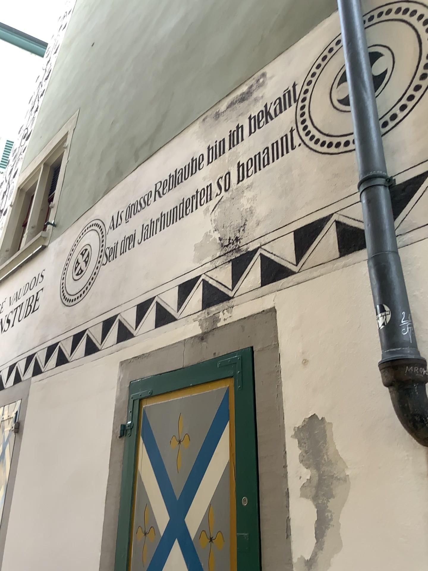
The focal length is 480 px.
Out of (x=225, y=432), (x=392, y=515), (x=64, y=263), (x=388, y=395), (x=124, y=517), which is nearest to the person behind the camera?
(x=392, y=515)

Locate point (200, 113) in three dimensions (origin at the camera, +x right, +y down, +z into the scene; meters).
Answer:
(-0.08, -1.05, 3.02)

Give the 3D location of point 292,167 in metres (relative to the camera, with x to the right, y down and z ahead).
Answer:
(0.37, -0.52, 2.21)

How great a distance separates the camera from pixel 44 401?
3.45 metres

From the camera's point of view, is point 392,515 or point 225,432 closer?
point 392,515

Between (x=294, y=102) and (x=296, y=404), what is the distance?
57.4 inches

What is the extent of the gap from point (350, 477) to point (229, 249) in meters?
1.20

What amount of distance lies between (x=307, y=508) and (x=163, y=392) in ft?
3.38

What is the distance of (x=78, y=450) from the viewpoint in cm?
289

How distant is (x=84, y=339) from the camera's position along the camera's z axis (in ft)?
10.8

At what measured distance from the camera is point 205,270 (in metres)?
2.48

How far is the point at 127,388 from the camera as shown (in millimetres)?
2732

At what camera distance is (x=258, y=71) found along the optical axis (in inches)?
105

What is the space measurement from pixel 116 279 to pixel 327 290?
175 cm

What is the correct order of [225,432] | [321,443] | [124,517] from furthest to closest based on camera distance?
[124,517], [225,432], [321,443]

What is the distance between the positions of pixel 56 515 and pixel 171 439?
1146 millimetres

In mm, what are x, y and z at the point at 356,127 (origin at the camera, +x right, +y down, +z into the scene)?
(548, -582, 1816)

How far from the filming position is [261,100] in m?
2.56

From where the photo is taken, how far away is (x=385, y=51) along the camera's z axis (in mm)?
1970

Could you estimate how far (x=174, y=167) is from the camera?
3027mm

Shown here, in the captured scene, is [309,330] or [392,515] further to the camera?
[309,330]

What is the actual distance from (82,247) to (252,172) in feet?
6.24

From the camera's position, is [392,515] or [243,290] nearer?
[392,515]
